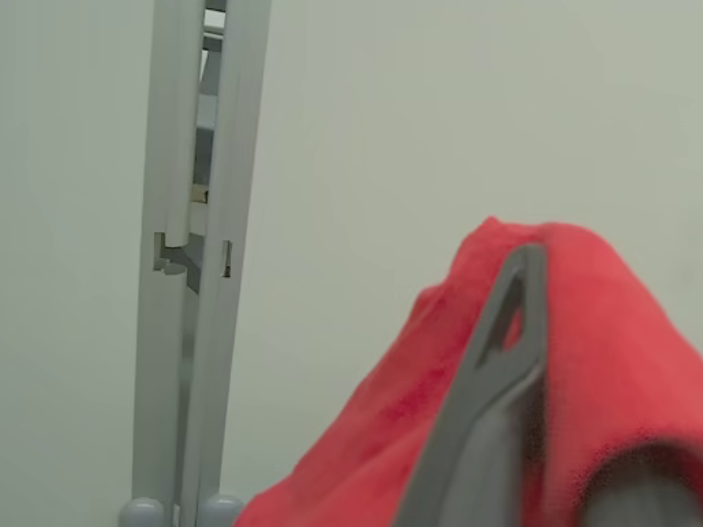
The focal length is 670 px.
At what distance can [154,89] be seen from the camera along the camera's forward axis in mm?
618

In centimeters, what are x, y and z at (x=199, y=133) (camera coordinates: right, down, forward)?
(-12.7, -11.4, 63.3)

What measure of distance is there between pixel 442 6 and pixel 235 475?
1.674ft

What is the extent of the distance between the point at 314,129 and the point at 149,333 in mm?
246

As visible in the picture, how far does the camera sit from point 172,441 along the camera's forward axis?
2.360 ft

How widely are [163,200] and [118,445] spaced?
24.9 centimetres

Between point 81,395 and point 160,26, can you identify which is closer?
point 160,26

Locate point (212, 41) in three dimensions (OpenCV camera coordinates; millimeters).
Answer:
(-114, -189, 612)

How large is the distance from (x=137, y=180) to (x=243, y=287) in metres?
0.129

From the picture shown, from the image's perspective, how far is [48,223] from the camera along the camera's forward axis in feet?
2.121

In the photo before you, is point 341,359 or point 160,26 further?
point 341,359

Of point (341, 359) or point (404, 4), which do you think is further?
point (341, 359)

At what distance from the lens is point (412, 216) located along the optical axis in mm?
662

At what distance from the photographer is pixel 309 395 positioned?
2.343 ft

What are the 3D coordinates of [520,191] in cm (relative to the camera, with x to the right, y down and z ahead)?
(16.9, -7.4, 66.1)

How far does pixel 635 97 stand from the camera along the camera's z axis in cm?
63.6

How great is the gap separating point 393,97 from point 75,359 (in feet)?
1.236

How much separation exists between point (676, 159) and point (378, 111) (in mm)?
320

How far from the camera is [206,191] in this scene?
0.651 m

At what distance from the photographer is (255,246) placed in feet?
2.177

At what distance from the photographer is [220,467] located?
732 millimetres
